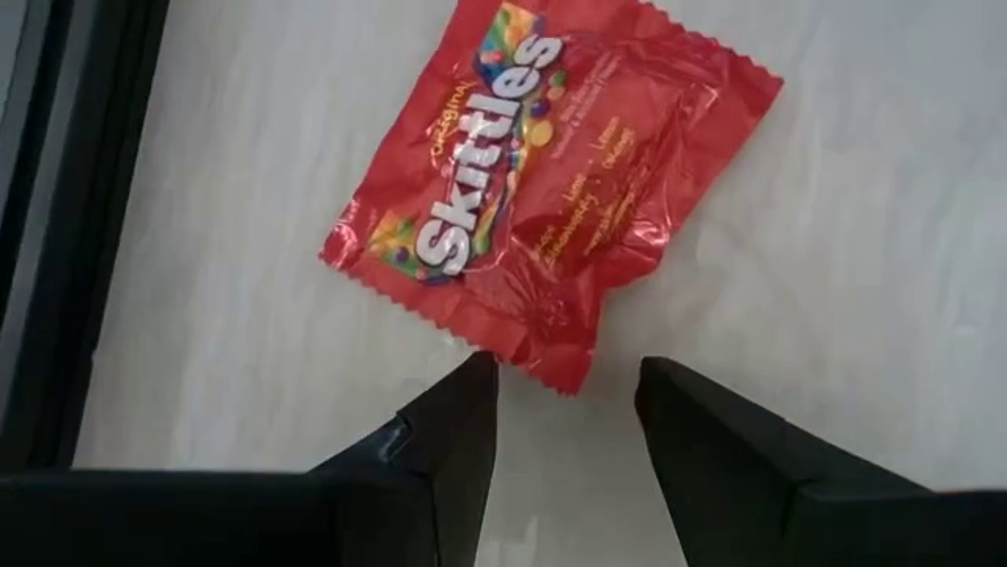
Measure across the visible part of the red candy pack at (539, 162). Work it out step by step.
Physical size ≈ 6.4 cm
Endpoints: (412, 91), (669, 235)
Size in pixels = sqrt((669 - 412)^2 + (235 - 91)^2) = 295 px
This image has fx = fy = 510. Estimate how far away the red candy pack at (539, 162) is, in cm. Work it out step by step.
Distance from the camera = focal length * physical size / size in pixels = 510 * 6.4 / 295 = 11.1 cm
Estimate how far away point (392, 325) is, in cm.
11.4
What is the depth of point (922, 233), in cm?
10.0
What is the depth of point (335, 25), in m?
0.124
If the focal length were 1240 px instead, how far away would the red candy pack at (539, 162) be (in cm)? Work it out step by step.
Distance from the camera = focal length * physical size / size in pixels = 1240 * 6.4 / 295 = 26.9 cm
